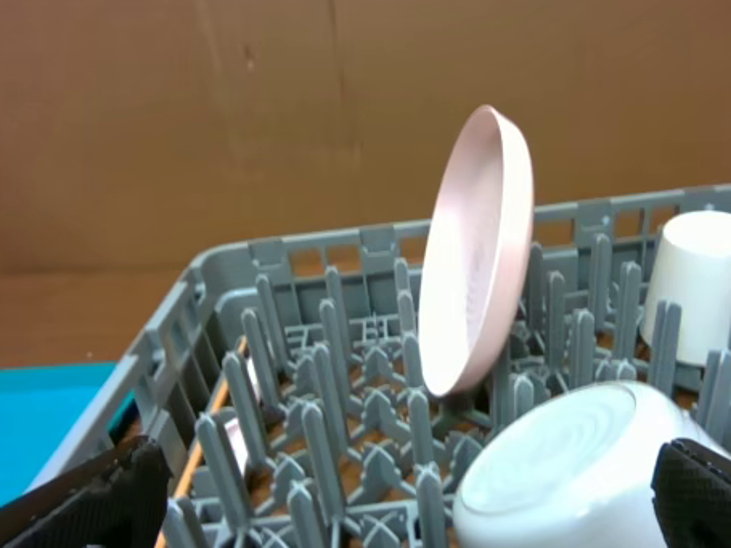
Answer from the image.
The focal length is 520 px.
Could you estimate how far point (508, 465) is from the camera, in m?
0.21
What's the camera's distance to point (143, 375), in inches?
12
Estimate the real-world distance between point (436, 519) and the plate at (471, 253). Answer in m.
0.21
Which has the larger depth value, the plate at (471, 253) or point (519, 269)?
plate at (471, 253)
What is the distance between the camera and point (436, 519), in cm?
22
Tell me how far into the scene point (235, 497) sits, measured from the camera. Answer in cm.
28
